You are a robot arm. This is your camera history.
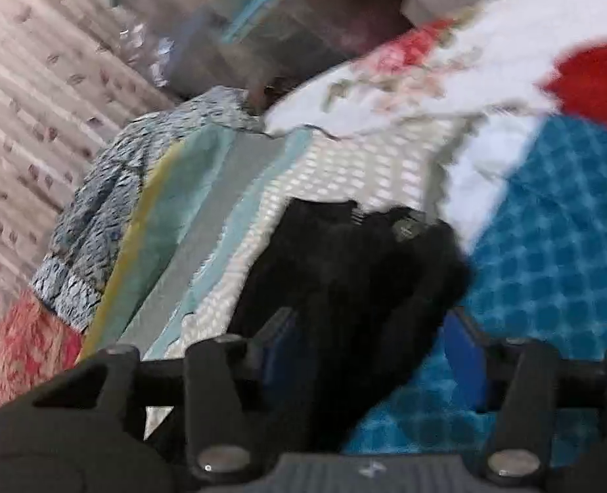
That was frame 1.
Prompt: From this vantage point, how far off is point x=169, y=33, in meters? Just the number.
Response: 1.188

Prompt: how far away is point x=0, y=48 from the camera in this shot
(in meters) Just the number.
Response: 1.187

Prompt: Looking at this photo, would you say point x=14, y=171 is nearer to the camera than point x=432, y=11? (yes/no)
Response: no

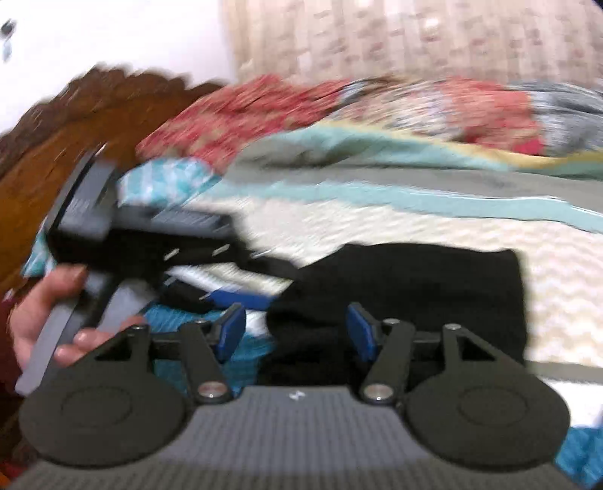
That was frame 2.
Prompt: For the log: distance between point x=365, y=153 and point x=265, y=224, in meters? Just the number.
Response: 0.325

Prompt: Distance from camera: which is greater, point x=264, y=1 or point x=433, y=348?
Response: point x=264, y=1

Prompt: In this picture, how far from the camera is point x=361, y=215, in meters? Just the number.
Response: 0.482

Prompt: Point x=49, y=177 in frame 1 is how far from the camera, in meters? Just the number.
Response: 1.331

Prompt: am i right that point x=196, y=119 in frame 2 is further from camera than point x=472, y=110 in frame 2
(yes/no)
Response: yes

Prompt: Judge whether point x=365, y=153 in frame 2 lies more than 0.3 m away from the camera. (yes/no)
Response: yes

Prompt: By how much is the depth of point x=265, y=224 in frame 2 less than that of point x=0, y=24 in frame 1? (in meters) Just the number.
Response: 0.636

